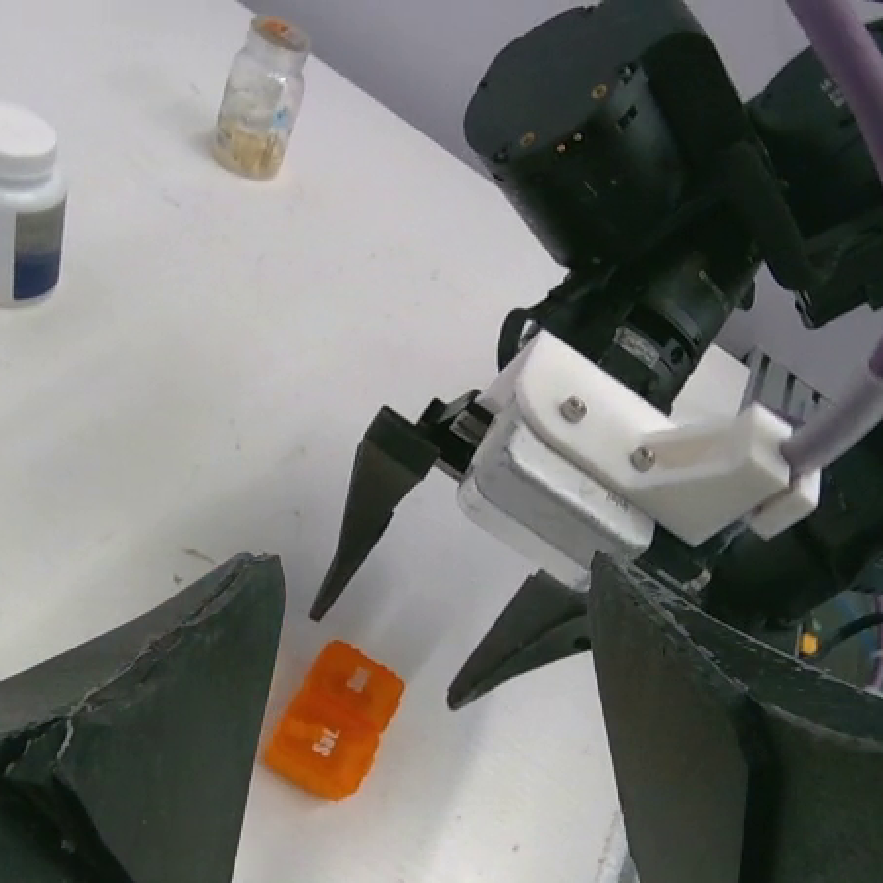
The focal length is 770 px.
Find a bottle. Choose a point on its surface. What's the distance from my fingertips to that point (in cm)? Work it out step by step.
Where the fingertips would meet: at (431, 572), depth ≈ 14.9 cm
Bottle: at (4, 181), depth ≈ 34.2 cm
Ahead = object depth − fingertip depth = 34.2 − 14.9 = 19.3 cm
Right of the fingertips ≈ -19.1 cm
Down from the fingertips ≈ -15.2 cm
Total distance = √(ahead² + right² + down²) = √(19.3² + (-19.1)² + (-15.2)²) = 31.1 cm
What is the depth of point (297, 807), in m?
0.307
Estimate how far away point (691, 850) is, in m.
0.083
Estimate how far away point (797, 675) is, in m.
0.088
